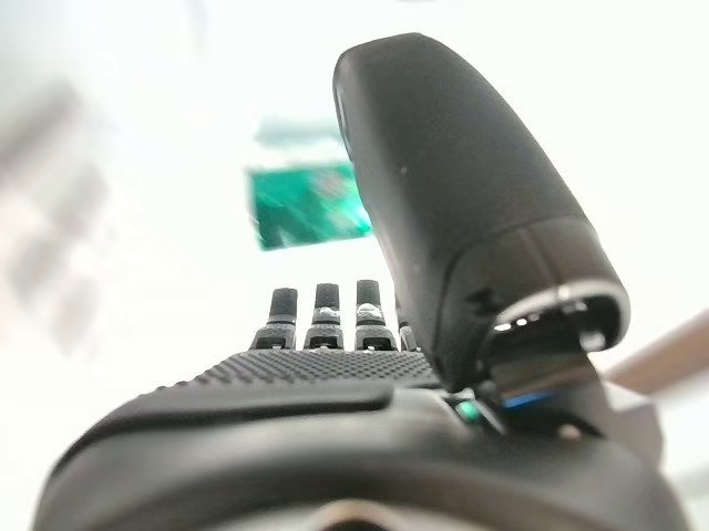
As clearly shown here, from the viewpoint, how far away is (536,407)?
0.164 feet

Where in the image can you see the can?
(305, 206)

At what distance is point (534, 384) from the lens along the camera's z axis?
0.05 meters
